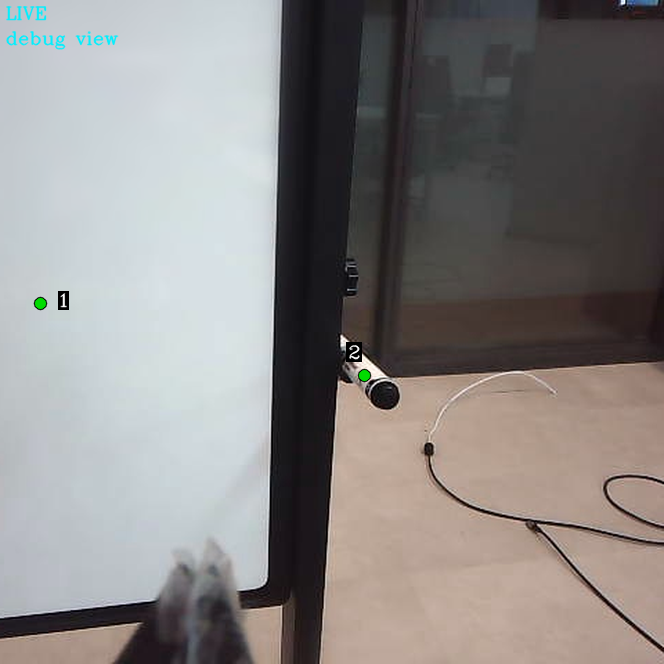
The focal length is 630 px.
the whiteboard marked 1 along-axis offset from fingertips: 9 inches.
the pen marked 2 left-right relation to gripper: Right.
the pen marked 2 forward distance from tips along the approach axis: 8 inches.
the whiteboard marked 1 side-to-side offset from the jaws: Left: 4 inches.
